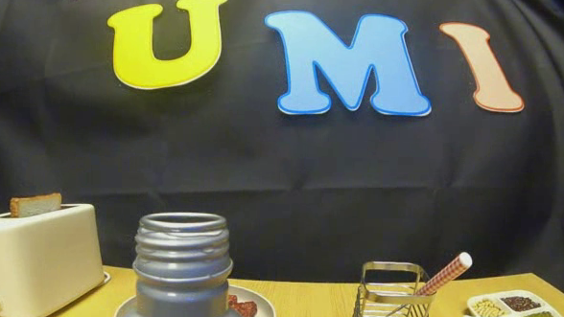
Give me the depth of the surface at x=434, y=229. 57.5 cm
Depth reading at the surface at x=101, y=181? 63.6 cm
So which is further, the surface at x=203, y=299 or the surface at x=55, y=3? The surface at x=55, y=3
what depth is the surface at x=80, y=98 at 67.0 cm
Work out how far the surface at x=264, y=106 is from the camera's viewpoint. 63.2 cm
